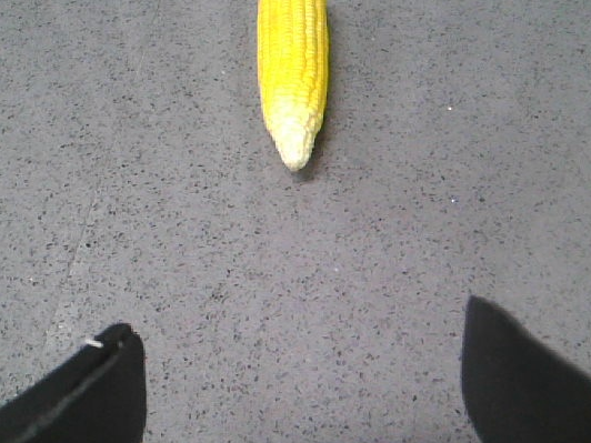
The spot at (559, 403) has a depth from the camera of 0.08 m.
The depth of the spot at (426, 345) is 0.28 m.
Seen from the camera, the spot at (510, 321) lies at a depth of 0.11 m.
